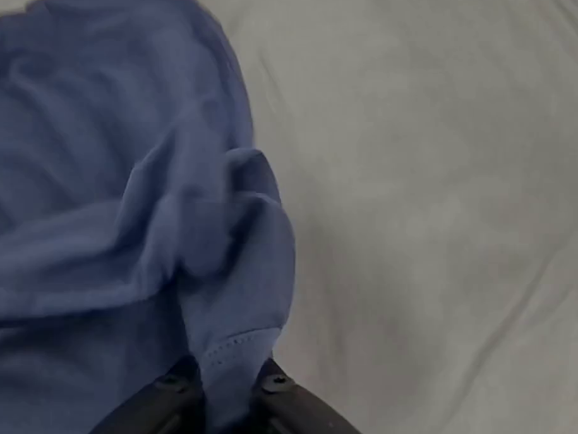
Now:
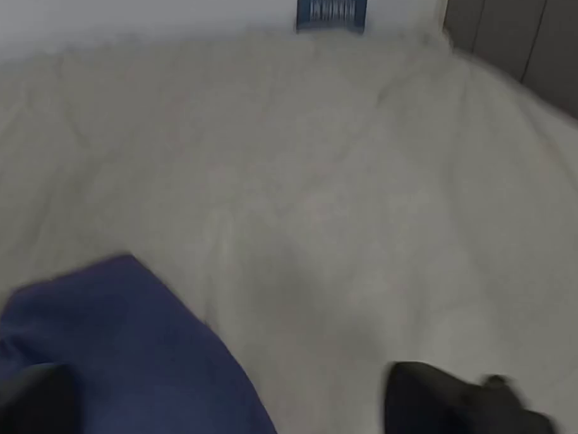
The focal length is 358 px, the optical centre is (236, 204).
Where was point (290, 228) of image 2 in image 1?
out of view
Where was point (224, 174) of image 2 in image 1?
out of view
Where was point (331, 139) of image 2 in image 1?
out of view
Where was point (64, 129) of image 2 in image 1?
out of view
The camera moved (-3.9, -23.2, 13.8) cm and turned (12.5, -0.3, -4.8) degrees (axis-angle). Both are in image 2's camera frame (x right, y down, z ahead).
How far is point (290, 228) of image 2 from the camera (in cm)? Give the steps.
Match in image 1: out of view, so can't triangulate
Depth: about 28.2 cm
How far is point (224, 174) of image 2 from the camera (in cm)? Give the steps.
Match in image 1: out of view, so can't triangulate
Depth: about 33.4 cm
